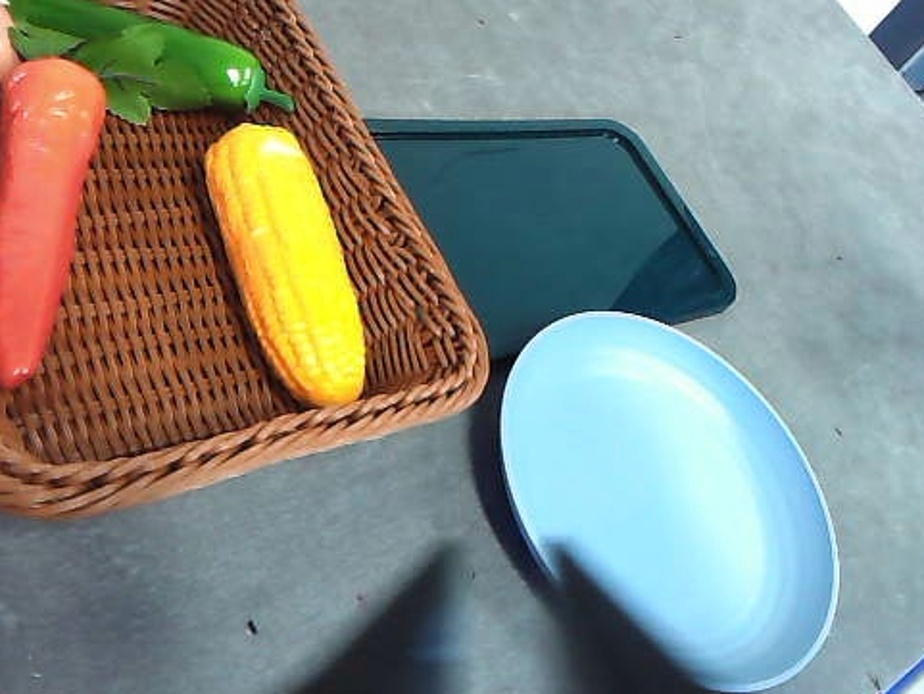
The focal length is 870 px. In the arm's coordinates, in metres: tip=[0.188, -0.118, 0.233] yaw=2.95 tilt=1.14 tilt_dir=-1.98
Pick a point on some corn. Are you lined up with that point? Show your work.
Corn: at (283, 262)
Where the gripper would land, going straight down: below the image
Gap right in the image ~ -0.029 m
Gap up in the image ~ 0.200 m
Image right, in the arm's axes = (cos(yaw), sin(yaw)) = (cos(2.95), sin(2.95)) = (-0.982, 0.190)
Image up, in the arm's axes = (-sin(yaw), cos(yaw)) = (-0.190, -0.982)
Move = gap right * image right + gap up * image up = -0.029 * (-0.982, 0.190) + 0.200 * (-0.190, -0.982) = (-0.010, -0.202) m
Target = tip + move = (0.188, -0.118) + (-0.010, -0.202) = (0.178, -0.320) m
Distance to move = sqrt((-0.010)**2 + (-0.202)**2) = 0.202 m
Lined up (within 0.02 m)? 0.202 >= 0.02, so no
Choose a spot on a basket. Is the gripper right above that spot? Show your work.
Basket: at (398, 237)
Where the gripper would land, going straight down: below the image
Gap right in the image ~ 0.016 m
Gap up in the image ~ 0.234 m
Image right, in the arm's axes = (cos(yaw), sin(yaw)) = (cos(2.95), sin(2.95)) = (-0.982, 0.190)
Image up, in the arm's axes = (-sin(yaw), cos(yaw)) = (-0.190, -0.982)
Move = gap right * image right + gap up * image up = 0.016 * (-0.982, 0.190) + 0.234 * (-0.190, -0.982) = (-0.060, -0.227) m
Target = tip + move = (0.188, -0.118) + (-0.060, -0.227) = (0.128, -0.345) m
Distance to move = sqrt((-0.060)**2 + (-0.227)**2) = 0.235 m
Lined up (within 0.02 m)? 0.235 >= 0.02, so no
